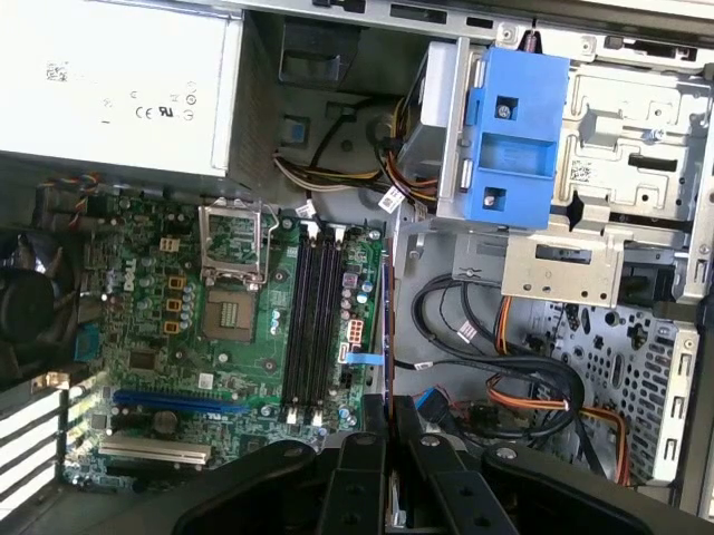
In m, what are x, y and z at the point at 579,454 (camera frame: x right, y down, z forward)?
(0.157, 0.129, 0.310)

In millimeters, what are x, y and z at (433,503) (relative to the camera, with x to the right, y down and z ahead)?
(16, 48, 90)

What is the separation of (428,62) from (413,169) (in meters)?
0.125

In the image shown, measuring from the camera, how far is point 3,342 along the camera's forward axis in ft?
0.807

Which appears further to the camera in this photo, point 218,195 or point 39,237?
point 218,195

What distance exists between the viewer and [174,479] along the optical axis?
0.368m

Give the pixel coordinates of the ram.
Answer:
(387, 334)

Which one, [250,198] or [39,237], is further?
[250,198]

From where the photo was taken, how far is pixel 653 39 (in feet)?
0.695

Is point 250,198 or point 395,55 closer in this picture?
point 395,55

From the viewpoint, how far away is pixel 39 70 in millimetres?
210

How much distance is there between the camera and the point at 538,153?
0.707ft

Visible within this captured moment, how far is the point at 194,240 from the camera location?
0.359 meters

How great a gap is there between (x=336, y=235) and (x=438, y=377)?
15.5 cm

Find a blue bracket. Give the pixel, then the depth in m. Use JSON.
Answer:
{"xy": [515, 134], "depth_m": 0.209}

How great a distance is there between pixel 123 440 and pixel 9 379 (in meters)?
0.133

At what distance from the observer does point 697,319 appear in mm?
217

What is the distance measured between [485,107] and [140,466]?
375 millimetres

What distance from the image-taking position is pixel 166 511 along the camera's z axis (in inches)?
3.28
